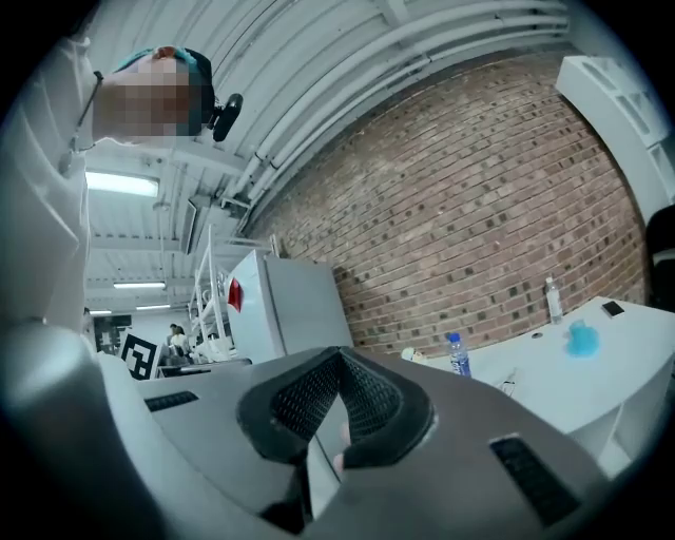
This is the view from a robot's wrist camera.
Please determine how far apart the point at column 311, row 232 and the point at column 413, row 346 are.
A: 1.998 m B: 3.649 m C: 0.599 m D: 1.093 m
D
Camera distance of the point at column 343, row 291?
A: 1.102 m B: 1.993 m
A
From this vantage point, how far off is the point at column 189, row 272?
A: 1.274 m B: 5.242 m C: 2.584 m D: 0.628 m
C
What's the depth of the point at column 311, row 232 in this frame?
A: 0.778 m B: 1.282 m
B
